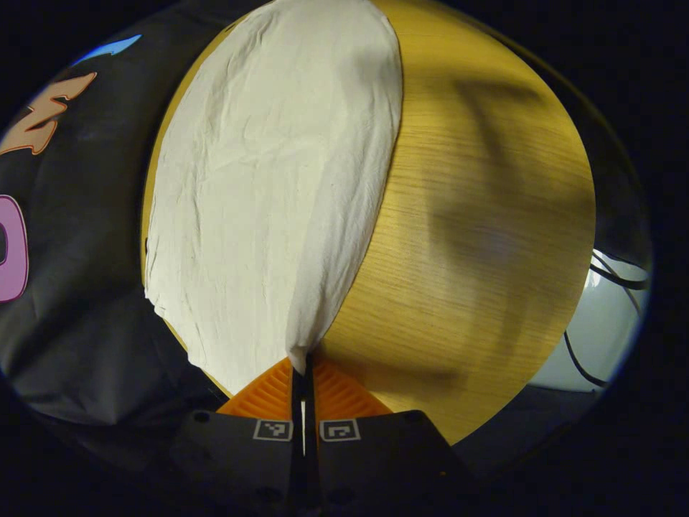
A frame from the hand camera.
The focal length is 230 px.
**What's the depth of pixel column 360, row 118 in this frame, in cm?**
9.6

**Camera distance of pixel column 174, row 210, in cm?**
23.8

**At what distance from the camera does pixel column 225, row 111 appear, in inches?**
6.5

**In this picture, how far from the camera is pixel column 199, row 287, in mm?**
208

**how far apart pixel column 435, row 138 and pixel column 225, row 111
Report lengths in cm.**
20.6

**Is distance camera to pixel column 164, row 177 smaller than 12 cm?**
No.

